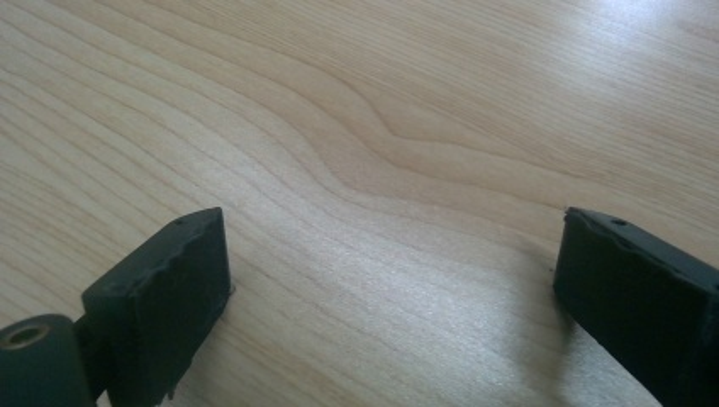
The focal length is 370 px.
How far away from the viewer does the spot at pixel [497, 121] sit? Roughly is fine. 13 cm from the camera.
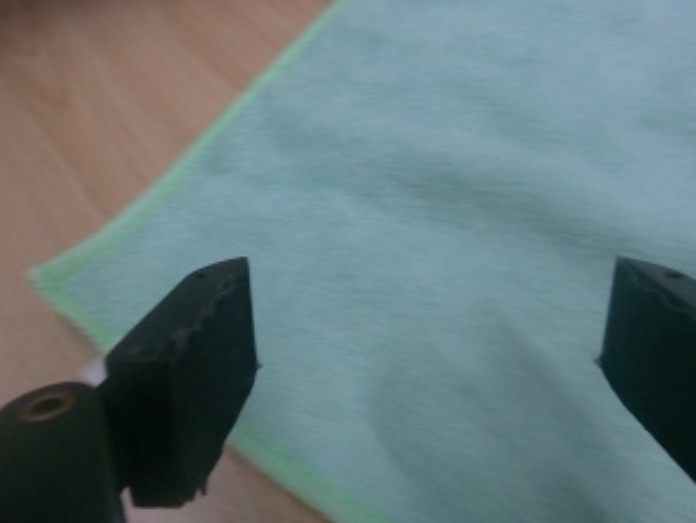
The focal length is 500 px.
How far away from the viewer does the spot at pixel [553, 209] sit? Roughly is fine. 15 cm from the camera.
